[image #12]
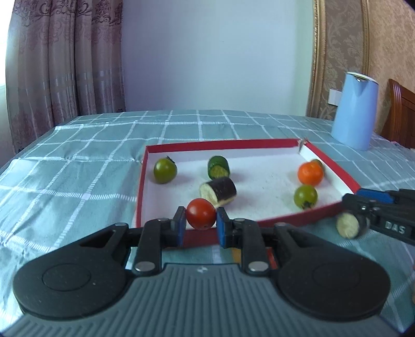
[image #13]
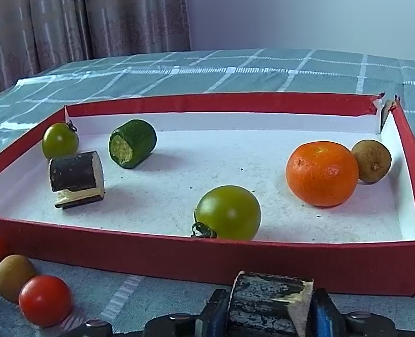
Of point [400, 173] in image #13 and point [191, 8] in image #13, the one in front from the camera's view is point [400, 173] in image #13.
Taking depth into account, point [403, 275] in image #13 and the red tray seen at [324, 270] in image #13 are 1.5 in apart.
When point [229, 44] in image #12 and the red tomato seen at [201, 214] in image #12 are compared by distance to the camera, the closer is the red tomato seen at [201, 214] in image #12.
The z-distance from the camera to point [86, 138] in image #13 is 14.8 in.
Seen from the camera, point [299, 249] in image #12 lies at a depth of 2.6 in.
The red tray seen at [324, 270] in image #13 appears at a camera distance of 6.0 in.
